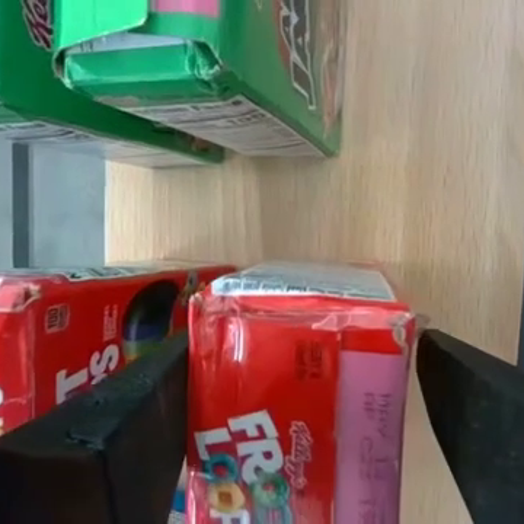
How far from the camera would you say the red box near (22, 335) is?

~0.110 m

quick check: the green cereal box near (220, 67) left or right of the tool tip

left

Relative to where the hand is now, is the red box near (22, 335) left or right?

left

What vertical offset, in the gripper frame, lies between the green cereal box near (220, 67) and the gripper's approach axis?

up: 0.060 m

